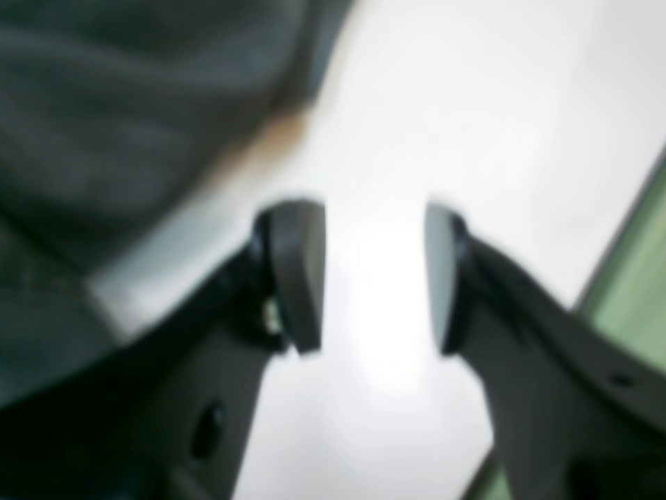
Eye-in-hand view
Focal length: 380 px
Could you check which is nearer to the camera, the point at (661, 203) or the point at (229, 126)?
point at (229, 126)
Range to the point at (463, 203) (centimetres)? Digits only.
17.1
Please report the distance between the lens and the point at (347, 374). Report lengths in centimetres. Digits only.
18.1
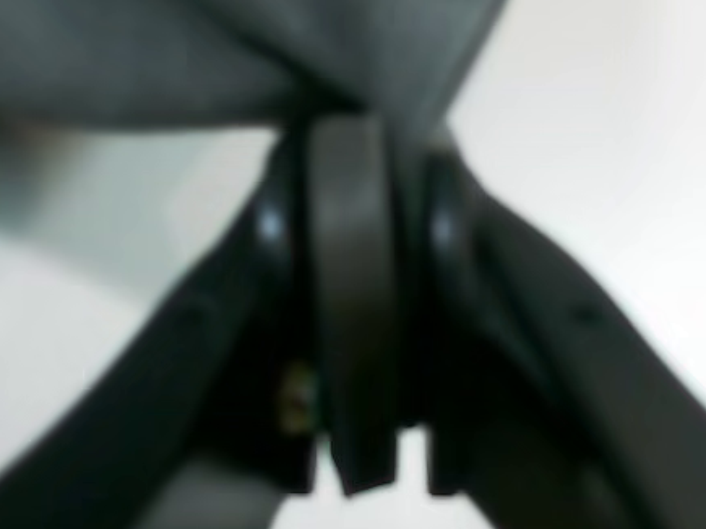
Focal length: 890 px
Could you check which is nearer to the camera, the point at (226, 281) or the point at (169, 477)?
point at (169, 477)
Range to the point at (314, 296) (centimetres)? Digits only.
9.3
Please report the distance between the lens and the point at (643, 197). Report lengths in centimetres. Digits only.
18.7
